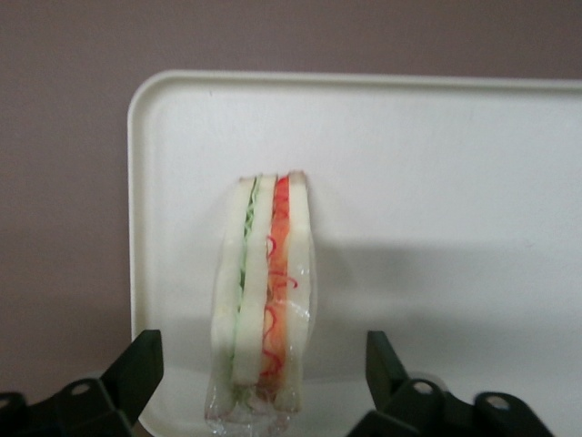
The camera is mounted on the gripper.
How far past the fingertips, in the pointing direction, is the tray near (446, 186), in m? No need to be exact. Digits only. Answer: 0.09
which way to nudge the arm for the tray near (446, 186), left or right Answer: right
